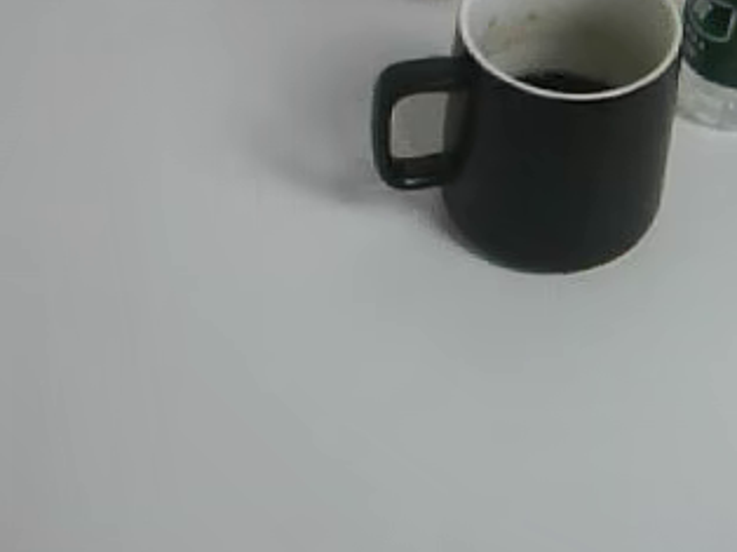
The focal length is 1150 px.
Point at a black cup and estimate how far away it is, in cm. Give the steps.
Location: (573, 116)
Edges: (376, 85), (669, 127)
Apparent span = √((669 - 376)² + (127 - 85)²) = 296 px
Real span ≈ 10.7 cm
Distance from the camera = focal length × real span / apparent span = 1150 × 10.7 / 296 = 41.6 cm
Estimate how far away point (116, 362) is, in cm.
42.0
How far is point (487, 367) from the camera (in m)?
0.427
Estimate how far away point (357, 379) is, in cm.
42.1
